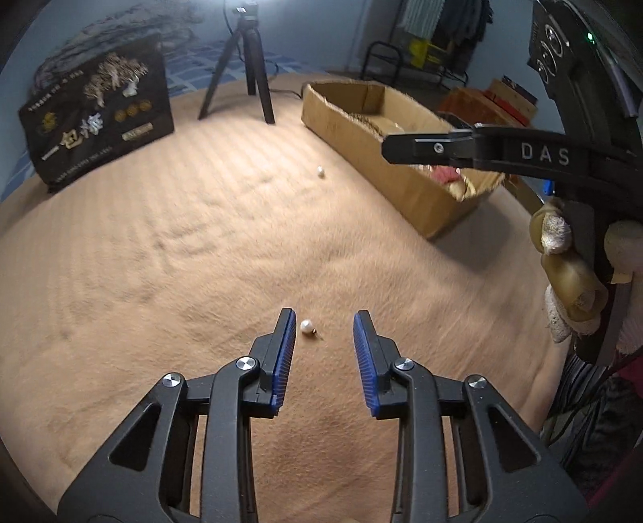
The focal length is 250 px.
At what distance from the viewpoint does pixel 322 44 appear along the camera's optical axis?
56.68 inches

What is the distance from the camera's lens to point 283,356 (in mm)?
85

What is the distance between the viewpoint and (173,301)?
159 mm

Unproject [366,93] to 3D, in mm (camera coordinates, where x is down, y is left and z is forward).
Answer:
(-270, -74, 352)

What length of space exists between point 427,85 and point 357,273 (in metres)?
2.869

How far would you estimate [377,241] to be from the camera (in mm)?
225

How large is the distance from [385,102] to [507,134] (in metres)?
0.381

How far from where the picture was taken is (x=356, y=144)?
10.02 inches

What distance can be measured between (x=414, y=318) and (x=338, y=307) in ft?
0.211

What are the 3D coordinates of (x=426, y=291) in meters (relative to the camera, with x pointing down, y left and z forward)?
(0.034, -0.091, 0.203)

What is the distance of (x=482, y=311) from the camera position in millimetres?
202

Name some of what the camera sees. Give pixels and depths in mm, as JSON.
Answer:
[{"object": "tan blanket", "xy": [161, 262], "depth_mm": 175}, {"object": "cardboard box", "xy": [362, 133], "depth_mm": 234}]

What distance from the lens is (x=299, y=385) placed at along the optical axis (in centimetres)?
14.4

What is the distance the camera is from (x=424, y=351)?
171 millimetres

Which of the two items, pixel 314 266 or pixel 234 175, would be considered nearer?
pixel 314 266

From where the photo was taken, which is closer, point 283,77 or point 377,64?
point 283,77

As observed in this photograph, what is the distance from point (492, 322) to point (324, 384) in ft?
0.570

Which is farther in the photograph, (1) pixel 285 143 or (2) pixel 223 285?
(1) pixel 285 143
